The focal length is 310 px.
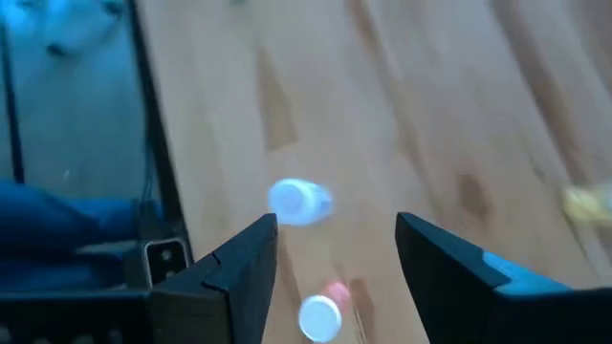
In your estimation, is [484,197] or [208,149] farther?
[208,149]

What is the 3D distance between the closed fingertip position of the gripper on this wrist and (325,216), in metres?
0.154

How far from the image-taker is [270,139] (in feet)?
0.931

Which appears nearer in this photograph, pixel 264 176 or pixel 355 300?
pixel 355 300

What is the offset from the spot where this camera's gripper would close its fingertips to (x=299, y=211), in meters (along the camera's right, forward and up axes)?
(-0.019, 0.098, -0.008)

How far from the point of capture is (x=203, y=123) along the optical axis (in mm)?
305

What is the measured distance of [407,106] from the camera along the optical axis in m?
0.254

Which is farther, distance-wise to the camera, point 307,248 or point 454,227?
point 307,248

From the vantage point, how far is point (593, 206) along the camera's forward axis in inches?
8.38

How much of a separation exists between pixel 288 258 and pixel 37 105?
191.6 centimetres

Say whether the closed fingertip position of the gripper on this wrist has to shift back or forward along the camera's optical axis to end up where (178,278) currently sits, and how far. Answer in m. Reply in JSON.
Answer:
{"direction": "back", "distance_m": 0.048}

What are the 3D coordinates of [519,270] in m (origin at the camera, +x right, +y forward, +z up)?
(0.044, 0.066, -0.021)

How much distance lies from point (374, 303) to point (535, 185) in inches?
5.86

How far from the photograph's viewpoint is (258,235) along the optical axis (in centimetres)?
8.5

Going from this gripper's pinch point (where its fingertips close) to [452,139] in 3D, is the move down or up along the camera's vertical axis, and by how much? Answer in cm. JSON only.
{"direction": "up", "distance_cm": 4.4}

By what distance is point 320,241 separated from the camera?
26.1 centimetres

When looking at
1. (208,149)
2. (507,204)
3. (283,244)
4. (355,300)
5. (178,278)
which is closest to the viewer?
(178,278)

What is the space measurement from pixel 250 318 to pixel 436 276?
0.048 metres

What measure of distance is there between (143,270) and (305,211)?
0.140 metres

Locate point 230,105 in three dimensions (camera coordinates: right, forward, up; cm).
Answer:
(-7.9, 29.9, 6.5)

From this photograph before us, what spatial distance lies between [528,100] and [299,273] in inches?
8.85

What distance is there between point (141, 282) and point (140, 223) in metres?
0.052

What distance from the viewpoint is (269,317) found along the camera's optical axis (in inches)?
10.45

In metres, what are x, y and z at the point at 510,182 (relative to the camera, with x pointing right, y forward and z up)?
(0.146, 0.228, -0.008)

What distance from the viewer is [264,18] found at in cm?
30.0

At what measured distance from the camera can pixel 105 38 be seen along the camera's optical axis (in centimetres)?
144.6

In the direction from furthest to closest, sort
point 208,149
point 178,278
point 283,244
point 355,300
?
1. point 208,149
2. point 283,244
3. point 355,300
4. point 178,278
